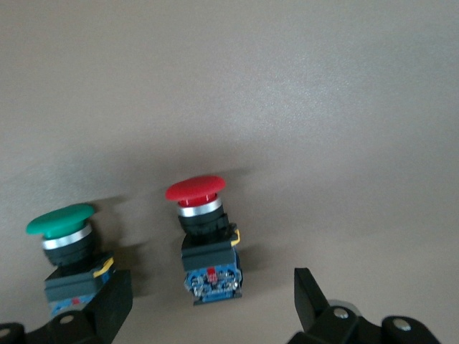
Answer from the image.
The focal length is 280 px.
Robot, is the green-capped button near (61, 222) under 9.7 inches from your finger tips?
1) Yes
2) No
1
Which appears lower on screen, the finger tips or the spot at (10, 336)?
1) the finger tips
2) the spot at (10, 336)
2
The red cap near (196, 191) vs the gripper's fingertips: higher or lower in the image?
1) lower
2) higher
2
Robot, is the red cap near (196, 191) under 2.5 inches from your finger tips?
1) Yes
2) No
1
